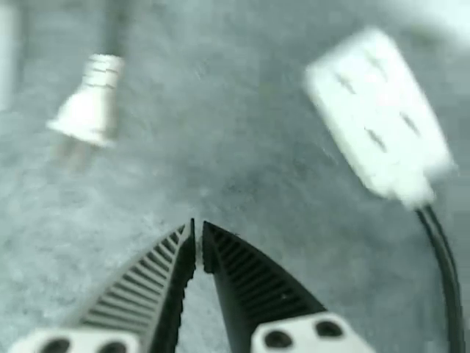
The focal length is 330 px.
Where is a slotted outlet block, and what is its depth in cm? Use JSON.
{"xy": [374, 118], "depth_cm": 10.8}
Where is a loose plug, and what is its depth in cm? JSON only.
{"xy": [89, 110], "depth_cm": 12.7}
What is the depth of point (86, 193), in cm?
13.9
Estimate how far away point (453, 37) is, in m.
0.117
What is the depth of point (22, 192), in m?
0.144
